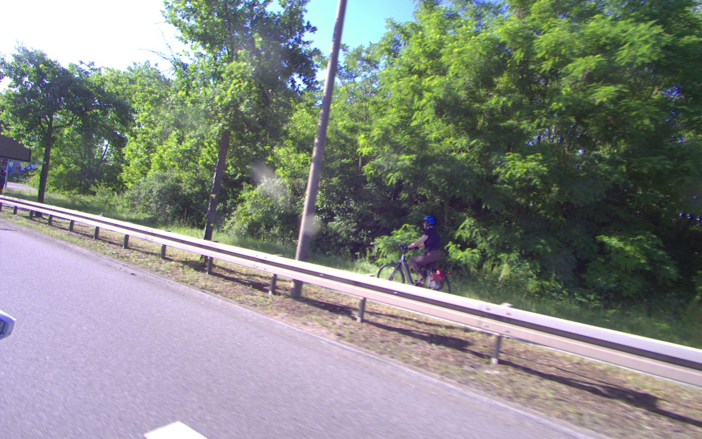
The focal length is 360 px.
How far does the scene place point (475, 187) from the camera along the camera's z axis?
9371mm

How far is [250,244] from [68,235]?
583cm

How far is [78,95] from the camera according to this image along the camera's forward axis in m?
14.1

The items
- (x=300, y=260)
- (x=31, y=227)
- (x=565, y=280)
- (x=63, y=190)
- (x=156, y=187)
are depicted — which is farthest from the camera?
(x=63, y=190)

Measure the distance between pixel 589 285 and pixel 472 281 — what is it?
3228mm

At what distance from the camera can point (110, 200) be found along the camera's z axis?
29.1 metres

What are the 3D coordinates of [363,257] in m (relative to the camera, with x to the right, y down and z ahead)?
(0.41, 1.03, 13.57)

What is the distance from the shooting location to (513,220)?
1232cm

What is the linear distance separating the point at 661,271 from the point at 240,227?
15.3 metres

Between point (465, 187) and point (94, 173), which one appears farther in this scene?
point (94, 173)

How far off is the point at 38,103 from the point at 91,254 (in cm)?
882

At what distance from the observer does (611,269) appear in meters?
10.4

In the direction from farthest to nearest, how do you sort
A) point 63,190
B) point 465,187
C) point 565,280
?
1. point 63,190
2. point 565,280
3. point 465,187

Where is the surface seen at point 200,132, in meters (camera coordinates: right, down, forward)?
(-3.33, -2.05, 7.91)

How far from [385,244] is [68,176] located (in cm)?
4180

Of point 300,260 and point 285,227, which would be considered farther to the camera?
point 285,227

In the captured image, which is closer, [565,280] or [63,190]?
[565,280]

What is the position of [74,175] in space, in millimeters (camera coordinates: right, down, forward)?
(-28717, -5299, 37180)

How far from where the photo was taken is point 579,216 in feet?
37.5

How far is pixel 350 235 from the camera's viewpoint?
44.9 feet

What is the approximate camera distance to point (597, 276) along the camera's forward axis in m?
10.3

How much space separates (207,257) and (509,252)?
8.58 m

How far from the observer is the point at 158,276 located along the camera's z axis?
728cm
